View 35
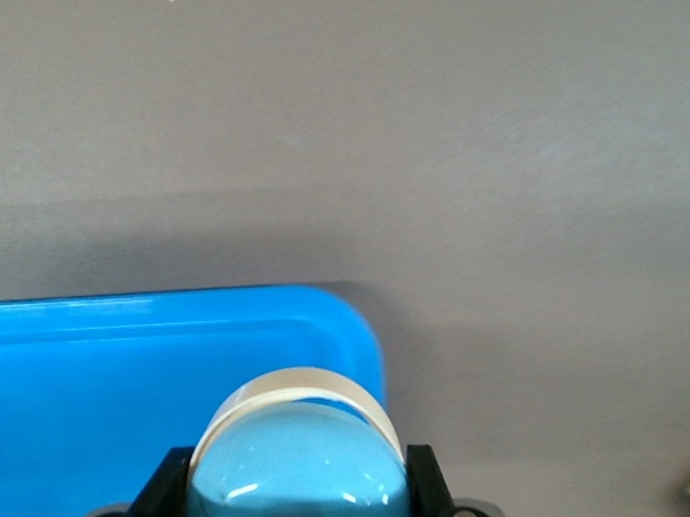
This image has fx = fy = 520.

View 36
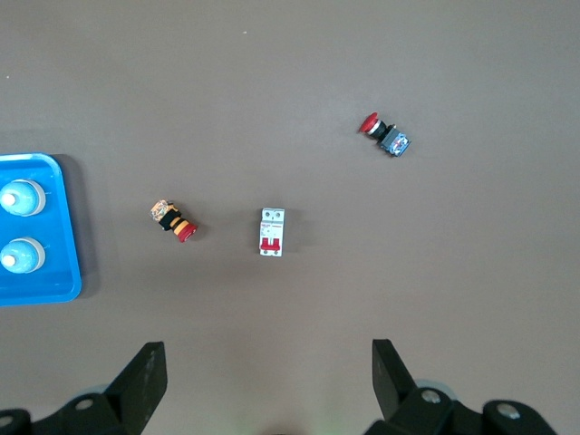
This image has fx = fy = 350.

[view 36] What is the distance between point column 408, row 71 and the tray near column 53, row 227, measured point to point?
Approximately 672 millimeters.
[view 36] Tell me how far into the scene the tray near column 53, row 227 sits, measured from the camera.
Depth: 624 millimeters.
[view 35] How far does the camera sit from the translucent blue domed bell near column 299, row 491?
113 millimeters, roughly.
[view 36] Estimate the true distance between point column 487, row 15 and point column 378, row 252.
Roughly 422 millimeters in a straight line.
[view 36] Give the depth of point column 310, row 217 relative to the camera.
That's 619 millimeters.
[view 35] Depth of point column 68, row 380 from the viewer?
I'd estimate 246 millimeters.
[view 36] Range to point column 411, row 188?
Roughly 606 millimeters.
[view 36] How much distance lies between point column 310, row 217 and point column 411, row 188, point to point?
183 millimeters
